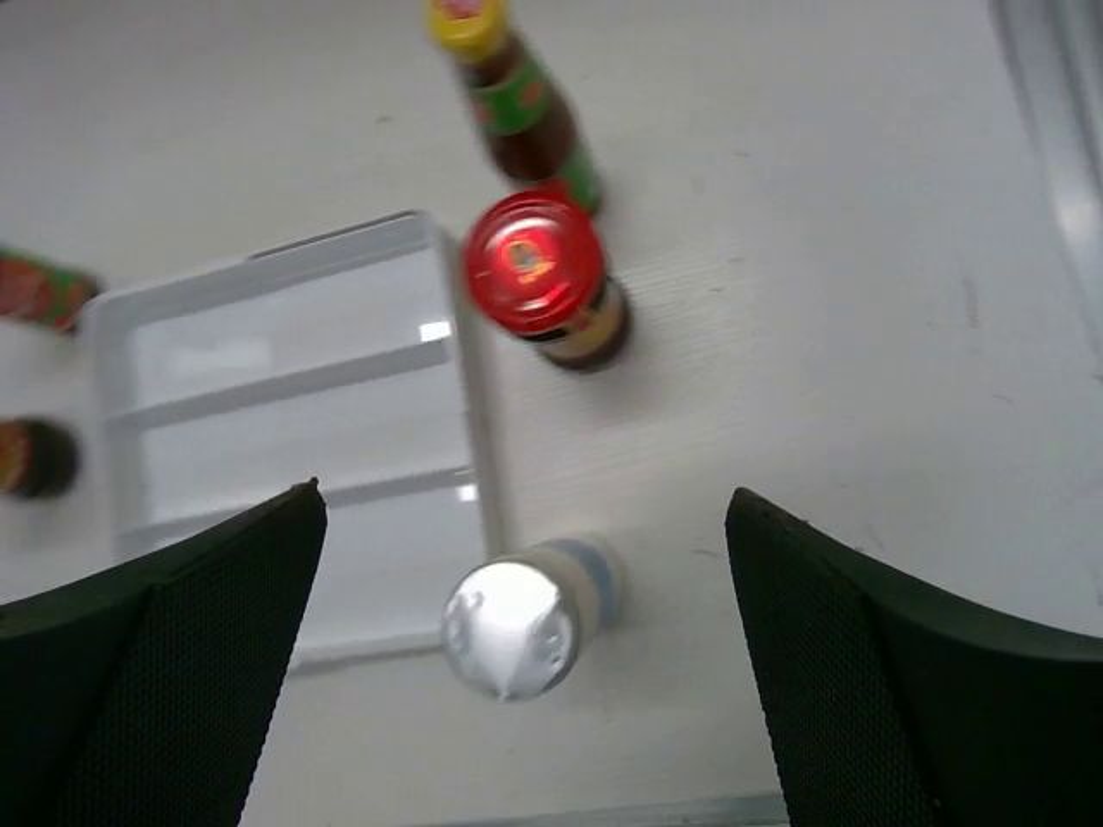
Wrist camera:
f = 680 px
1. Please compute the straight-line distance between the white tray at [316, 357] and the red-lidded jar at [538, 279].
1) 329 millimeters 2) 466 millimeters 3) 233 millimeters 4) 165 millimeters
3
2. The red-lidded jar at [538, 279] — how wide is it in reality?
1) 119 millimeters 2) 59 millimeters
2
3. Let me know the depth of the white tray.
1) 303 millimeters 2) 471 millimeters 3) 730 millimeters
2
